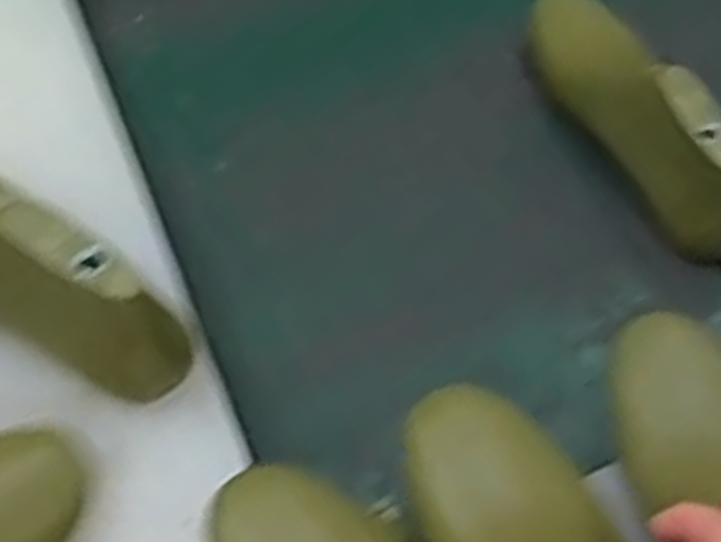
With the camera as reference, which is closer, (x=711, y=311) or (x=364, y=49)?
(x=711, y=311)

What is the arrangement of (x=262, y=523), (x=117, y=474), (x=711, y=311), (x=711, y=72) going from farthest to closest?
(x=711, y=72) > (x=711, y=311) > (x=117, y=474) > (x=262, y=523)

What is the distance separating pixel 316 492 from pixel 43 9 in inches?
17.65

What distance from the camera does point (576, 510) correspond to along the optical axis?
1.594 ft

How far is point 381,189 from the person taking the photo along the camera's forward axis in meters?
0.707

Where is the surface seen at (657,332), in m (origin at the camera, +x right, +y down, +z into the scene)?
(0.139, 0.029, 0.517)

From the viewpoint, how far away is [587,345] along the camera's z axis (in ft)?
2.052

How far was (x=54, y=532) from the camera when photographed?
0.522m

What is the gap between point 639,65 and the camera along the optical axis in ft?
2.235

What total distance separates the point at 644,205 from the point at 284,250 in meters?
0.226

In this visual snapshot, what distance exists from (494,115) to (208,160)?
187 mm

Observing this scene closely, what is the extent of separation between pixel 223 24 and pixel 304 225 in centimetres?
20.5

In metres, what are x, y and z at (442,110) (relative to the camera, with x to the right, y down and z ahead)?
(0.054, -0.105, 0.725)

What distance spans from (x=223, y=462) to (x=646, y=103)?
312mm

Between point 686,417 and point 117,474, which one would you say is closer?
point 686,417

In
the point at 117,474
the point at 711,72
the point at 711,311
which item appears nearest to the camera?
the point at 117,474

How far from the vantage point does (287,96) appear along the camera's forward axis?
2.472 ft

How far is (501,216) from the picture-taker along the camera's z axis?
68.8cm

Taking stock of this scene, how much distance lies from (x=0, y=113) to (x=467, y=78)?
0.301 metres

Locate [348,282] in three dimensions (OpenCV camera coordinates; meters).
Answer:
(-0.006, 0.007, 0.685)

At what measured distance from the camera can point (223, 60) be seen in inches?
31.09

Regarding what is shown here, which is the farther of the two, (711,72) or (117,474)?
(711,72)

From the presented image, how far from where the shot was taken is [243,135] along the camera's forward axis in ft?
2.427
